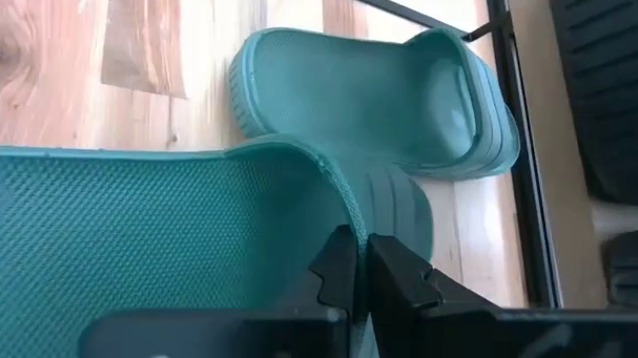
sensor-to-point at x=163, y=159 distance (m)	0.131
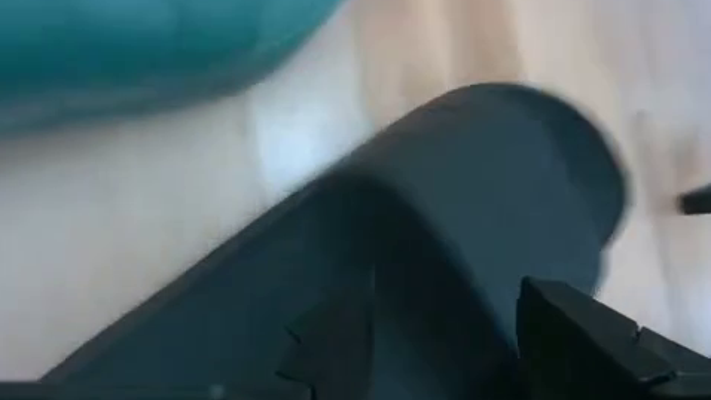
sensor-to-point at x=256, y=274 distance (m)	0.148
